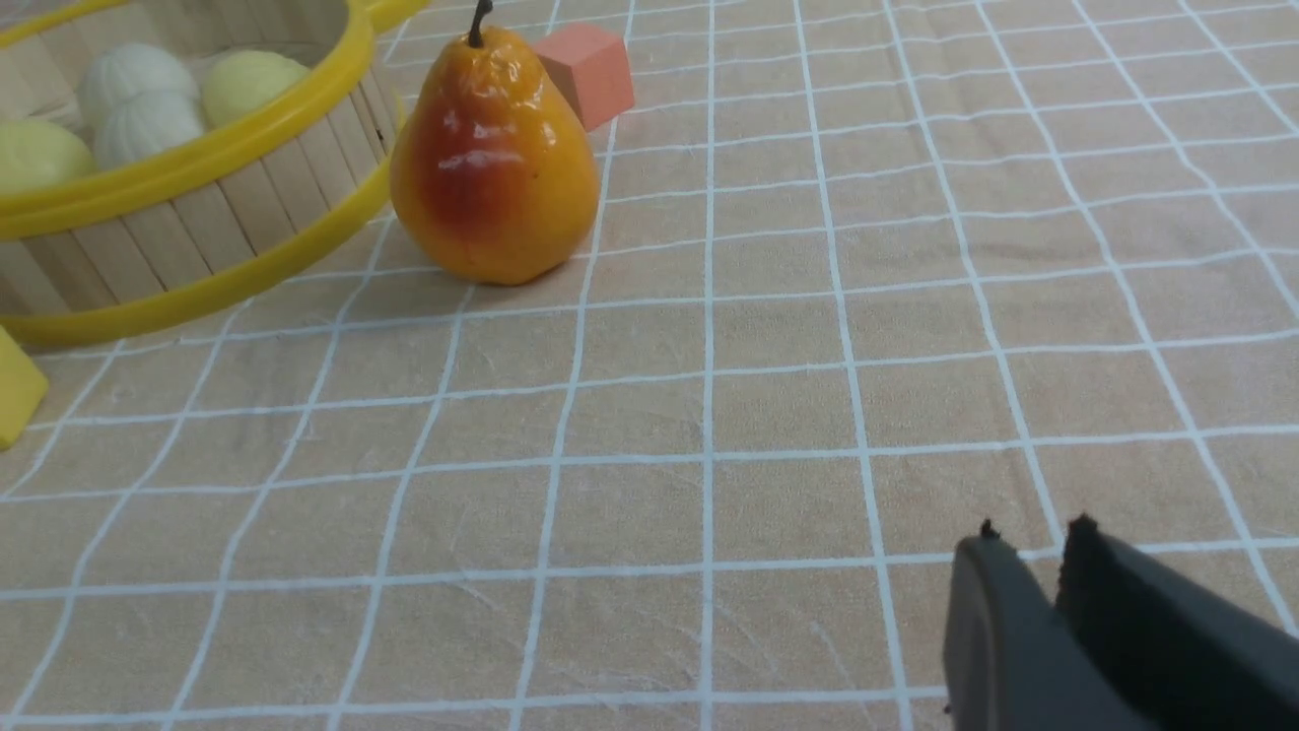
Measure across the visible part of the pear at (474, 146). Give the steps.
True span ~ 8.1 cm
Opposite edges: (423, 85), (568, 259)
Span in pixels = sqrt((568 - 423)**2 + (259 - 85)**2) = 226 px
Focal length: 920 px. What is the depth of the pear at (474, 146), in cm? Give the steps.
Distance = focal length * true span / span in pixels = 920 * 8.1 / 226 = 33.0 cm
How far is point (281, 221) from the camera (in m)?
0.379
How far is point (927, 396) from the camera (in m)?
0.293
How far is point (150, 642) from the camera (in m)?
0.264
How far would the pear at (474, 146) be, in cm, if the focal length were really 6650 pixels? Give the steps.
Distance = focal length * true span / span in pixels = 6650 * 8.1 / 226 = 238.3 cm
